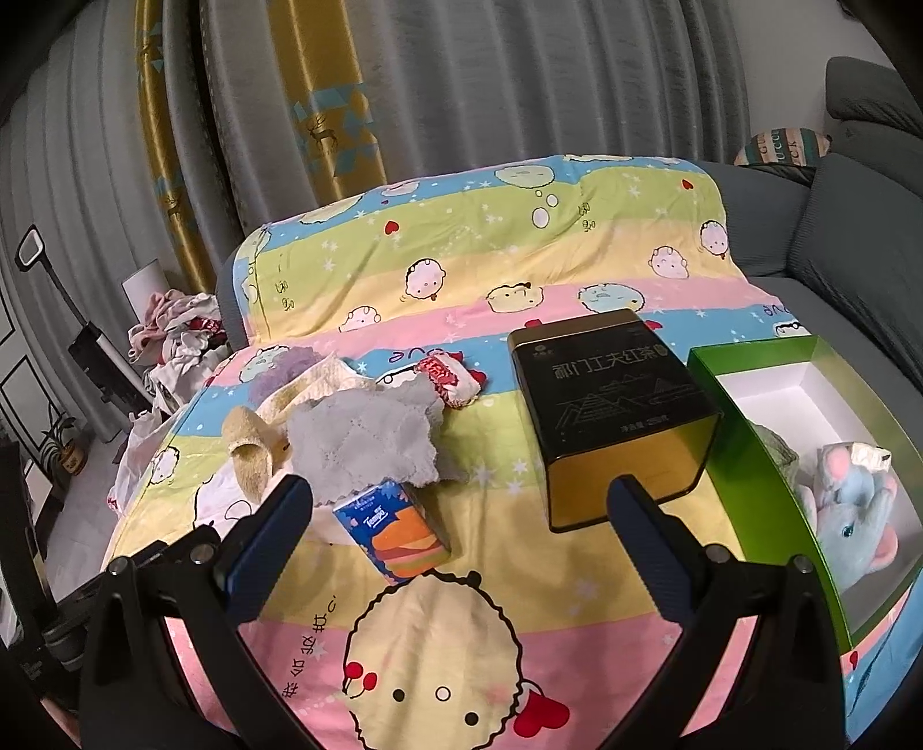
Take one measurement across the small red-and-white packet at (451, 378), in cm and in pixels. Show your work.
Actual span ≈ 6.9 cm
Opposite edges: (429, 354), (473, 401)
Apparent span = √((473 - 429)² + (401 - 354)²) = 64 px
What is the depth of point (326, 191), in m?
0.86
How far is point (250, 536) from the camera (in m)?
0.07
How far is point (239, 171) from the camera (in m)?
0.77
